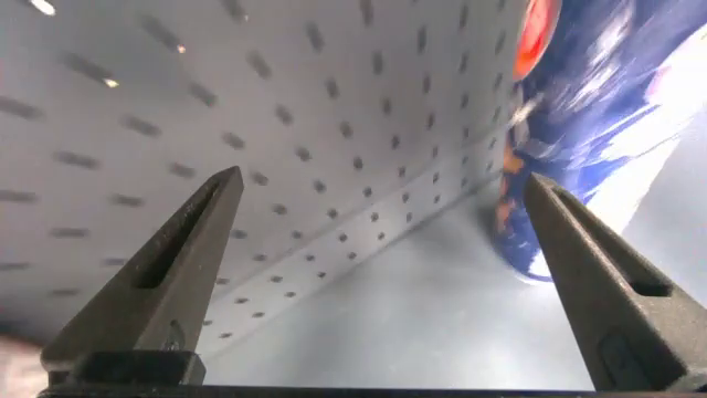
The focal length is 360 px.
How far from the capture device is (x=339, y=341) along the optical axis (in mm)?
232

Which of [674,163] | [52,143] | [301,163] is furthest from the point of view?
[674,163]

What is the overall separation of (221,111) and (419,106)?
0.333 ft

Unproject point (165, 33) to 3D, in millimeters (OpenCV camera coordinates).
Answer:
(-61, -55, 117)

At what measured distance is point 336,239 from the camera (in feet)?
0.747

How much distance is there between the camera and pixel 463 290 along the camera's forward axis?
0.238m

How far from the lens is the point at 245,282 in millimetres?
212

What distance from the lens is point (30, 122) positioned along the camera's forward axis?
0.113 metres

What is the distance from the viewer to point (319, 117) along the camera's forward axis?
16.7 centimetres

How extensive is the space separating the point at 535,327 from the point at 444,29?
0.177 meters

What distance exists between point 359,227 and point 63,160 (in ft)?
0.500

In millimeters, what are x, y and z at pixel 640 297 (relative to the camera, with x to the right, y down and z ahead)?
(62, 21, 77)

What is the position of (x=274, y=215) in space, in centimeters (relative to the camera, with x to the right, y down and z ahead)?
(-4.1, 0.6, 19.0)

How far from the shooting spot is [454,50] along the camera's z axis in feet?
0.592

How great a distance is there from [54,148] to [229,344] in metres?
0.166

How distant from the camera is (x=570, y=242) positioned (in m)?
0.097

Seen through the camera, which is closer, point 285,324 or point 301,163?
point 301,163

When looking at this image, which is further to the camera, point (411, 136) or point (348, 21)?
point (411, 136)

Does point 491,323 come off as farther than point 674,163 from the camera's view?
No

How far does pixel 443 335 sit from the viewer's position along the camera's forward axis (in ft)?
0.730

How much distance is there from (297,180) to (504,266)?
0.501 ft

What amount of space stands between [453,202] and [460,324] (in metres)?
0.087

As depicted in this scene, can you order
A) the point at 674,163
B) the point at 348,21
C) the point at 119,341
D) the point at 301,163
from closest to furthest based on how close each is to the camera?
the point at 119,341 < the point at 348,21 < the point at 301,163 < the point at 674,163
